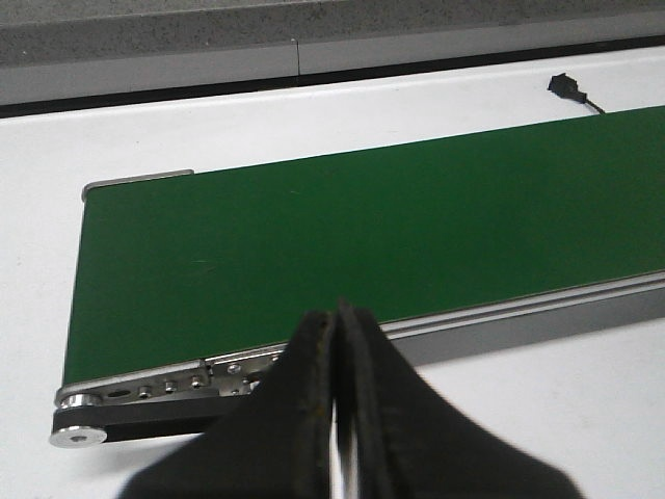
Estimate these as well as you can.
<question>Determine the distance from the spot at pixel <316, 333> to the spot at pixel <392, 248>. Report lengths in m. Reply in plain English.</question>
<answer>About 0.240 metres.</answer>
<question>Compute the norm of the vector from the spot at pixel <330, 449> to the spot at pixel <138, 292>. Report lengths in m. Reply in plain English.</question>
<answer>Looks like 0.263 metres.</answer>
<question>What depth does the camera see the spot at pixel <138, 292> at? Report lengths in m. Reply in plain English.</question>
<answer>Around 0.317 metres.</answer>
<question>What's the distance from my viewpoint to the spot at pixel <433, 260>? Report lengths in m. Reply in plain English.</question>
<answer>Close to 0.333 metres.</answer>
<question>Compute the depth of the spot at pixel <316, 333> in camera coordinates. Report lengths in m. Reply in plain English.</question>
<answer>The spot at pixel <316, 333> sits about 0.102 metres away.</answer>
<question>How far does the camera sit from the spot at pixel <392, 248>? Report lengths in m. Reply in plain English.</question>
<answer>Its depth is about 0.338 metres.</answer>
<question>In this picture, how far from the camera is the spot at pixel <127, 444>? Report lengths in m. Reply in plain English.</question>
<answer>About 0.326 metres.</answer>
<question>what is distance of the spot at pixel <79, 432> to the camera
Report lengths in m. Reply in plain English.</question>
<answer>That's 0.265 metres.</answer>
